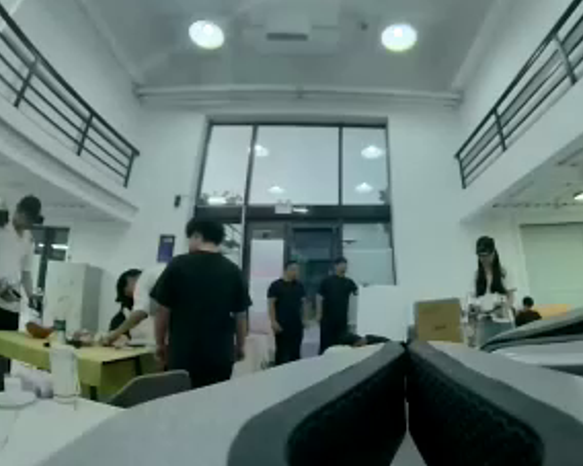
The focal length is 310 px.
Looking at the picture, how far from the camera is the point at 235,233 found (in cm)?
545.0

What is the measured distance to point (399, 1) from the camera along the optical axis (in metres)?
3.394

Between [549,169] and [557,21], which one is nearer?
[557,21]

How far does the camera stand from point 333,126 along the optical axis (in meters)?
5.637

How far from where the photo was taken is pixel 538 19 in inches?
91.34

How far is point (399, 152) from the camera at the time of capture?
16.627ft

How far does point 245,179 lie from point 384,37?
335.6 cm

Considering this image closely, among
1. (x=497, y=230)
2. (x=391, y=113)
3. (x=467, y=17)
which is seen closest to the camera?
(x=467, y=17)

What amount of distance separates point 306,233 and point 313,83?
8.848 ft

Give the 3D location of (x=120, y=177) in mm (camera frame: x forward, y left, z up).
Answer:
(5372, 2981, 864)

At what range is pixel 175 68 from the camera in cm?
544.4

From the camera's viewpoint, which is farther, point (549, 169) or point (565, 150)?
point (549, 169)

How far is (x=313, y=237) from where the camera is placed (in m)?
5.246

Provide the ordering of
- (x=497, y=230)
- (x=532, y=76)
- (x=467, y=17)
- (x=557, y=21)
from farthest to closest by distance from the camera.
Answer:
(x=497, y=230) → (x=467, y=17) → (x=532, y=76) → (x=557, y=21)

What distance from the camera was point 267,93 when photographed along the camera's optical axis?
17.757ft

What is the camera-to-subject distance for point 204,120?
18.848 ft

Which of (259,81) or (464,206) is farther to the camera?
(259,81)

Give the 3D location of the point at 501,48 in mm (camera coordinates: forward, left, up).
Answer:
(3234, -2859, 2666)

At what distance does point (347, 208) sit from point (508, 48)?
359.2 centimetres

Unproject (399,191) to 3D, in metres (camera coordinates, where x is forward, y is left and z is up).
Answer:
(4.931, -1.768, 0.673)

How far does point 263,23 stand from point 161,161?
2964 millimetres

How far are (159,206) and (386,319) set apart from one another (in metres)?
4.125

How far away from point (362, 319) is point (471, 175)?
2903 mm
